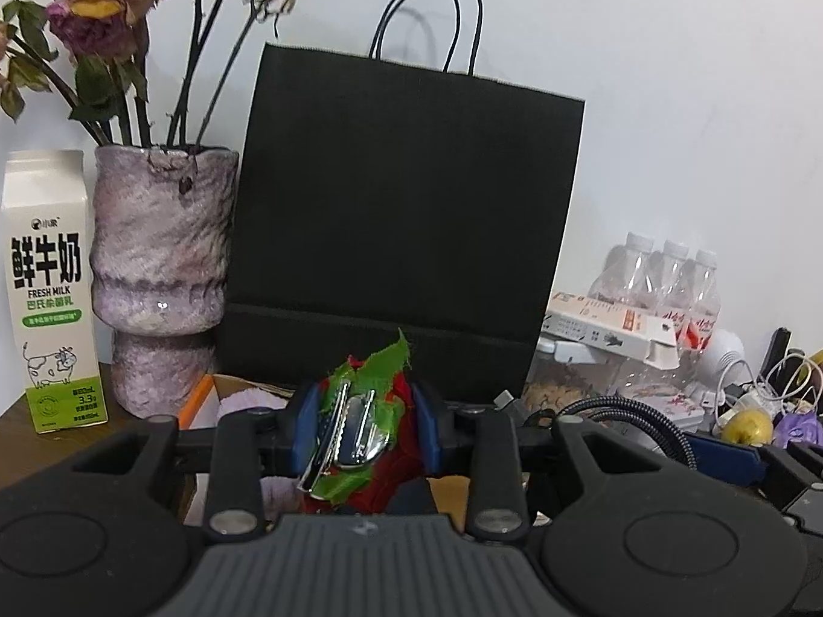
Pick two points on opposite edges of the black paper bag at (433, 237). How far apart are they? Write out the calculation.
Physical span ≈ 25.0 cm
Opposite edges: (236, 206), (558, 257)
Span in pixels = sqrt((558 - 236)^2 + (257 - 206)^2) = 326 px
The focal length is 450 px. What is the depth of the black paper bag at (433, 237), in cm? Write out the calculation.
Distance from the camera = focal length * physical span / span in pixels = 450 * 25.0 / 326 = 34.5 cm
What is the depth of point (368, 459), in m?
0.124
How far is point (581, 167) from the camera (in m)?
0.437
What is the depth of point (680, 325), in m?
0.442
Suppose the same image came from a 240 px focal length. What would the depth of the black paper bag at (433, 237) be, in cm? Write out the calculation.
Distance from the camera = focal length * physical span / span in pixels = 240 * 25.0 / 326 = 18.4 cm
